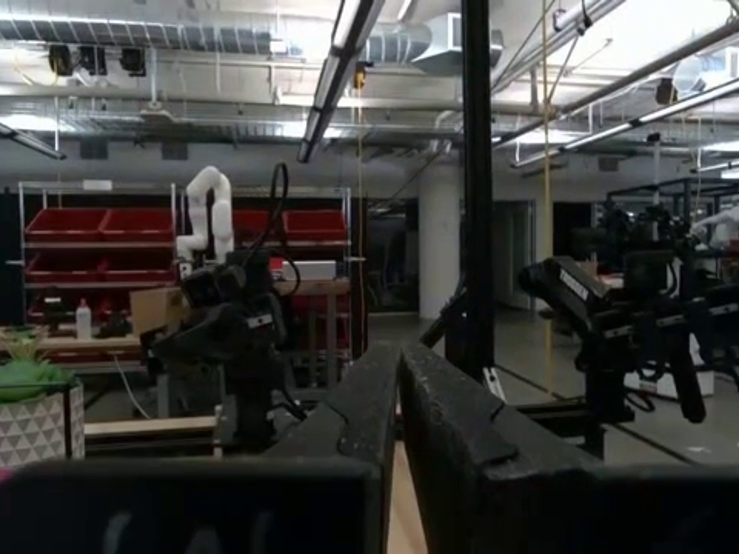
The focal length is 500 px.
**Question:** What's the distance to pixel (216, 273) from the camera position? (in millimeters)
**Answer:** 592 millimeters

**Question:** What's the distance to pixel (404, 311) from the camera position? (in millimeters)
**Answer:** 5171 millimeters

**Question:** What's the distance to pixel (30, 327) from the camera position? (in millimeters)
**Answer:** 3110 millimeters

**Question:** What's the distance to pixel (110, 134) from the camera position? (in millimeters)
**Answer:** 4843 millimeters

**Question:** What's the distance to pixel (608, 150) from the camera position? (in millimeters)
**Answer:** 5191 millimeters

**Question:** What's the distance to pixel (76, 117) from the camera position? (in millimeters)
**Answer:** 4615 millimeters

